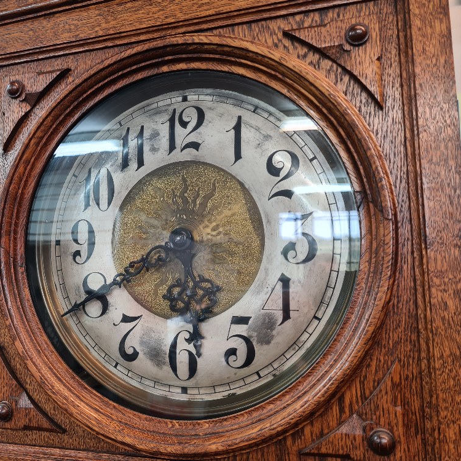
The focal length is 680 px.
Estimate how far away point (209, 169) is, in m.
0.690
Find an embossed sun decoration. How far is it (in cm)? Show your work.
Pixel: (206, 226)
Edge pixels: (144, 177), (240, 296)
Span in the image = sqrt((240 - 144)^2 + (296 - 177)^2) = 153 px
Real span: about 15.4 cm
Distance = focal length * real span / span in the image = 680 * 15.4 / 153 = 68.4 cm
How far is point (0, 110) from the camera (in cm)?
75.4
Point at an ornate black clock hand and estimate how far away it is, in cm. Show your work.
Pixel: (190, 289)
Edge pixels: (181, 227), (199, 356)
Span in the image = sqrt((199 - 181)^2 + (356 - 227)^2) = 130 px
Real span: about 13.0 cm
Distance = focal length * real span / span in the image = 680 * 13.0 / 130 = 68.0 cm
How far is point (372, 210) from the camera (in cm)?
63.0
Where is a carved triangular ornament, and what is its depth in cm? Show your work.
Pixel: (347, 51)
Edge pixels: (304, 27), (383, 87)
Span in the image = sqrt((383 - 304)^2 + (87 - 27)^2) = 99 px
Real span: about 9.3 cm
Distance = focal length * real span / span in the image = 680 * 9.3 / 99 = 63.9 cm
